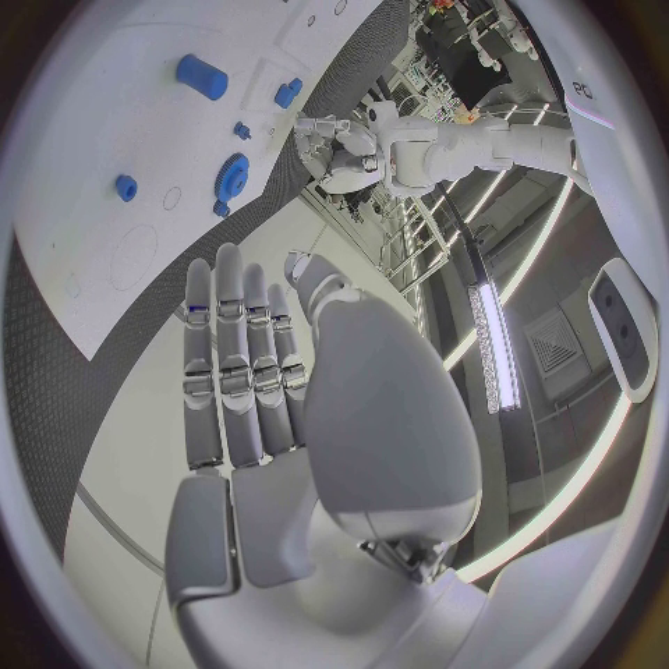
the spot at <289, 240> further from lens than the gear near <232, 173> Yes.
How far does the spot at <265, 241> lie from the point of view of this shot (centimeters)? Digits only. 115.3
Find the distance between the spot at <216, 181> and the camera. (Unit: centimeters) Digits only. 19.6
